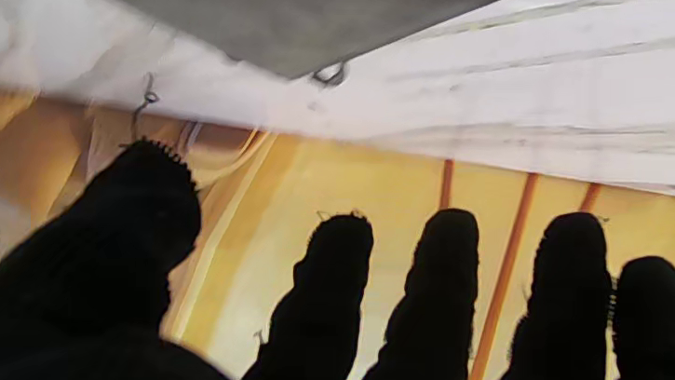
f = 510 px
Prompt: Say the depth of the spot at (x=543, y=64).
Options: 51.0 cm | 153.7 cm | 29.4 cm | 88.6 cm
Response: 29.4 cm

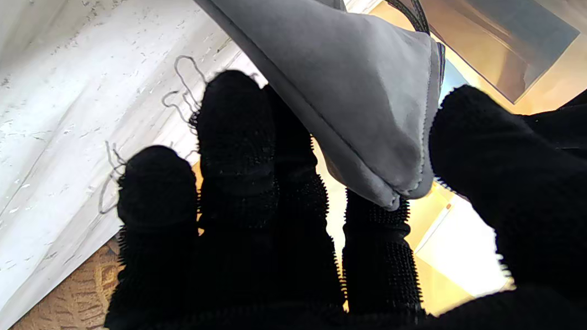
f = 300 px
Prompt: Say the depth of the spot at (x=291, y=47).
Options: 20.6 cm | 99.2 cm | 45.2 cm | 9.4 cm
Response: 9.4 cm

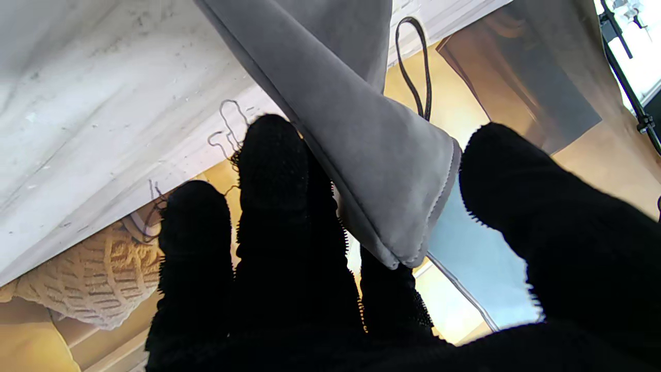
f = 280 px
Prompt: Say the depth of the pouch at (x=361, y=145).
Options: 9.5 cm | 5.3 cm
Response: 9.5 cm

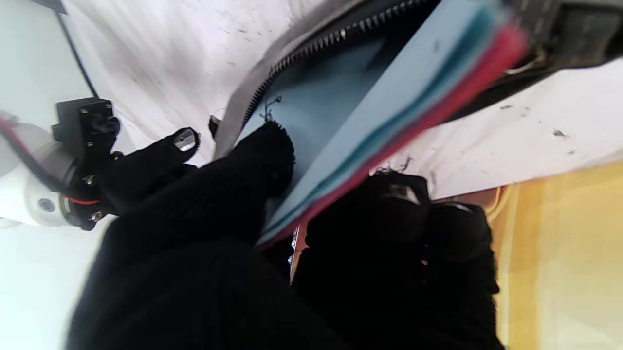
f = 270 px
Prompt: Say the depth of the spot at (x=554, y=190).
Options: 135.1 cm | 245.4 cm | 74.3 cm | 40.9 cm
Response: 40.9 cm

